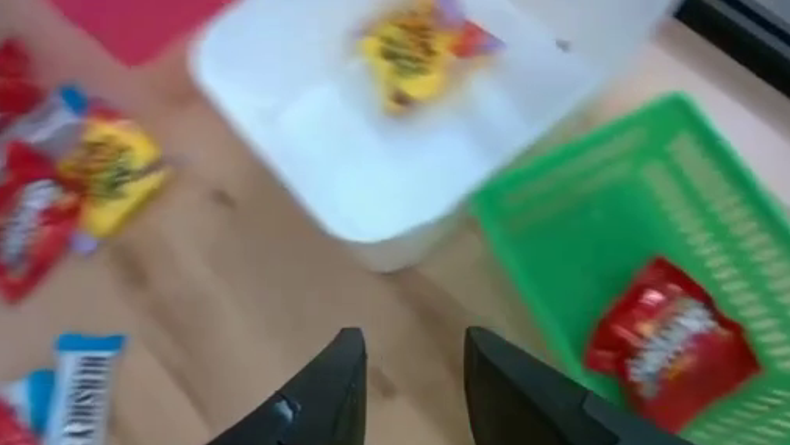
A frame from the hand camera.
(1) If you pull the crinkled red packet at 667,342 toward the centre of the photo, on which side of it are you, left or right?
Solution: left
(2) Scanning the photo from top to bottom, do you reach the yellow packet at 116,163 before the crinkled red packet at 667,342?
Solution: yes
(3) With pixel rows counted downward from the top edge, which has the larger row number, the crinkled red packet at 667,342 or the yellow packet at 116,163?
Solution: the crinkled red packet
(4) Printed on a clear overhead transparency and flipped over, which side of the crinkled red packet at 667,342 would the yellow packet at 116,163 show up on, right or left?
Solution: right
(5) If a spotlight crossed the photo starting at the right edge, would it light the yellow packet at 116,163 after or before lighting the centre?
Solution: after
